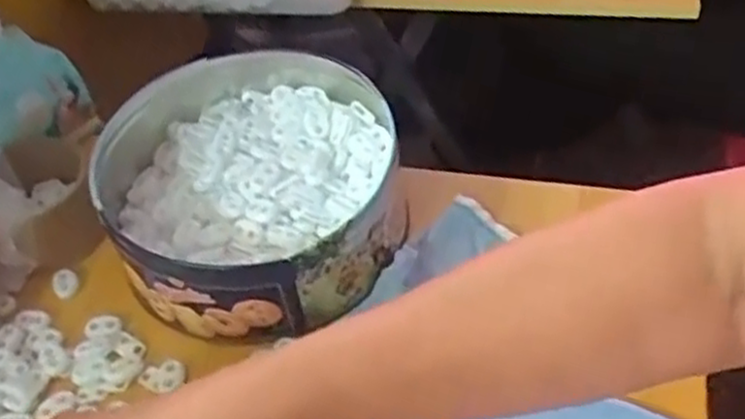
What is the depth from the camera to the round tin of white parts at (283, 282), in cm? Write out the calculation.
Edges: (90, 192), (403, 192)
Real size across the view: about 20.3 cm
Size in pixels = 403 - 90 = 313 px
Focal length: about 770 px
Depth = focal length * real size / size in pixels = 770 * 20.3 / 313 = 49.9 cm
